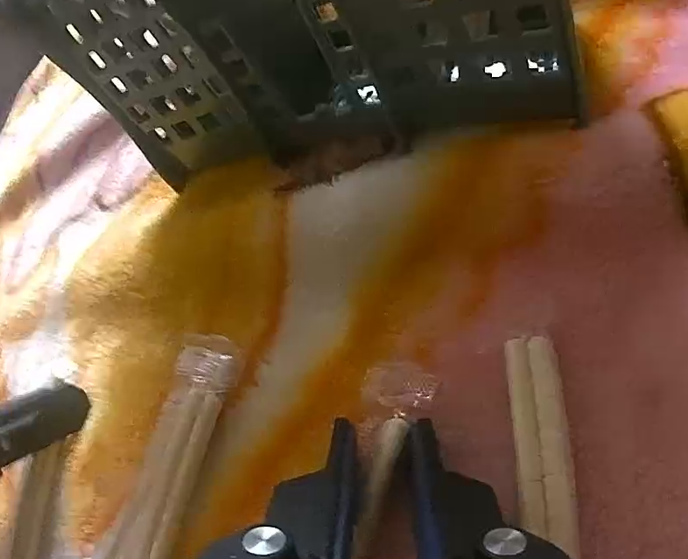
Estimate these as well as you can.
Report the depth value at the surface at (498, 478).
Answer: 11 centimetres
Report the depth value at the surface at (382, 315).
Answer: 14 centimetres
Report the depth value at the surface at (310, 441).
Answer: 13 centimetres
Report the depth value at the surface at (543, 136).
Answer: 14 centimetres
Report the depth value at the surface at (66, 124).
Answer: 35 centimetres
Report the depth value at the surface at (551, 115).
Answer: 15 centimetres
